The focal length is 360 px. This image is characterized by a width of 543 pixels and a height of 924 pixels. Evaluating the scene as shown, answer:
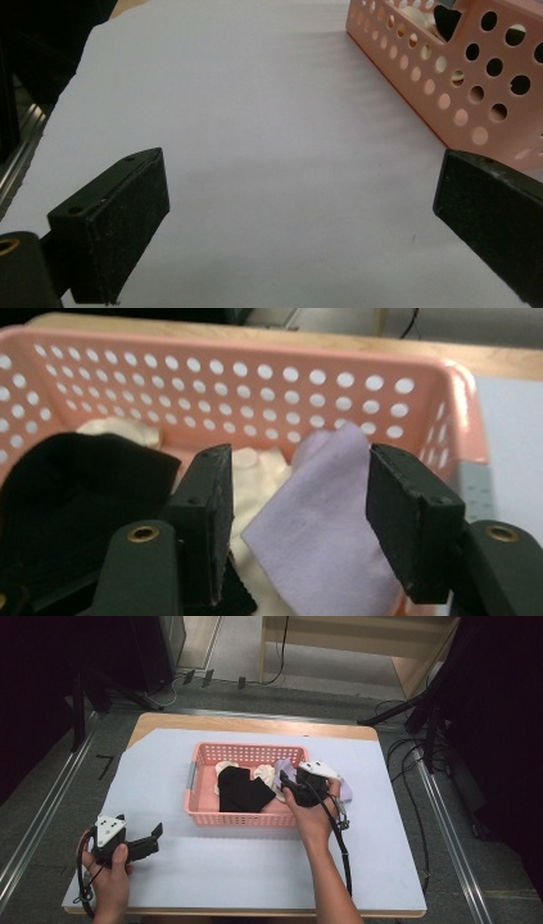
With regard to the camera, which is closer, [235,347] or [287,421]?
[235,347]

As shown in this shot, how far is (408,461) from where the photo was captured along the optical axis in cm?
9.1

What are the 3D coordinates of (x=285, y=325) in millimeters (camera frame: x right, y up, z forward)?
(67, 646, 1686)

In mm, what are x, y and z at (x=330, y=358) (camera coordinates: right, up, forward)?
(30, 53, 183)

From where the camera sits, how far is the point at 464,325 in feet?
5.143

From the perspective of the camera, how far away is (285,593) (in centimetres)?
14.8

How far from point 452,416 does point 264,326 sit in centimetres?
167.3

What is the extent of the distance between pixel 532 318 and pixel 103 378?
1.890 meters

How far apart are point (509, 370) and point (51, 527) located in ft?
1.214

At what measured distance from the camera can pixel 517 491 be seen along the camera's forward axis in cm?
21.4

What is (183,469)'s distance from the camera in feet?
0.806

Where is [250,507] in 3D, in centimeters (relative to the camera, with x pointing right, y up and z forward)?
(-1.2, -2.7, 21.3)

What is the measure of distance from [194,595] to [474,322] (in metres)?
1.877

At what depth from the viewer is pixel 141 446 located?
0.715ft

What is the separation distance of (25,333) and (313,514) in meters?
0.224

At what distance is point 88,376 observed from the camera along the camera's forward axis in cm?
24.6

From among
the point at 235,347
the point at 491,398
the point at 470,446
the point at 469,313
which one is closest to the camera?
the point at 470,446

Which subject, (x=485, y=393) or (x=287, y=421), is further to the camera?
(x=485, y=393)

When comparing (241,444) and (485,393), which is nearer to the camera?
(241,444)

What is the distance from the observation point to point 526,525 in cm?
19.9

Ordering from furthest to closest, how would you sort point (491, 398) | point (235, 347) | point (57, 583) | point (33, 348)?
point (491, 398)
point (33, 348)
point (235, 347)
point (57, 583)

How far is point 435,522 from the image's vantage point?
0.071 metres

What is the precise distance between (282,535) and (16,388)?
217 millimetres
